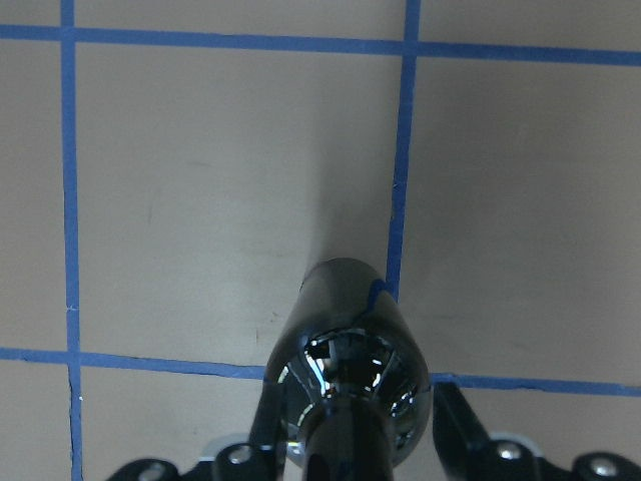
Input: From the spot at x=131, y=179, how far is the spot at x=385, y=158?
[A] 15.0in
[B] 63.3in
[C] 7.3in
[D] 30.8in
Output: [C]
Input: What's the depth of the spot at x=51, y=34 in this frame?
[A] 24.1in
[B] 12.8in
Output: [B]
Input: how far between the spot at x=76, y=300 and the spot at x=461, y=379
[A] 11.8in
[B] 1.1in
[C] 5.4in
[D] 2.4in
Output: [A]
Input: Give the depth of the spot at x=361, y=419 relative to the camera.
[A] 11.9in
[B] 6.0in
[C] 23.5in
Output: [B]
Input: Estimate the distance from the camera to the spot at x=461, y=379.
[A] 31.6in
[B] 47.7in
[C] 21.0in
[D] 13.9in
Output: [D]
